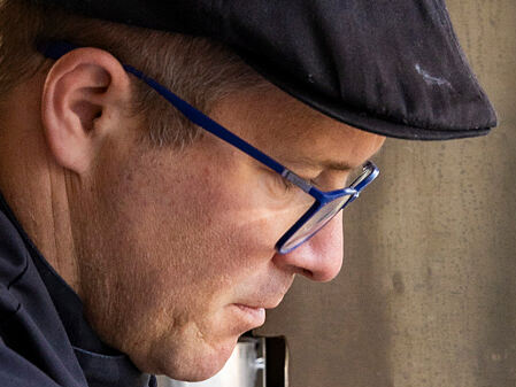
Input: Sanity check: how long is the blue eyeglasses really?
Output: 0.17 m
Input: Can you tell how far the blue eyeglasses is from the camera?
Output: 1.35 m
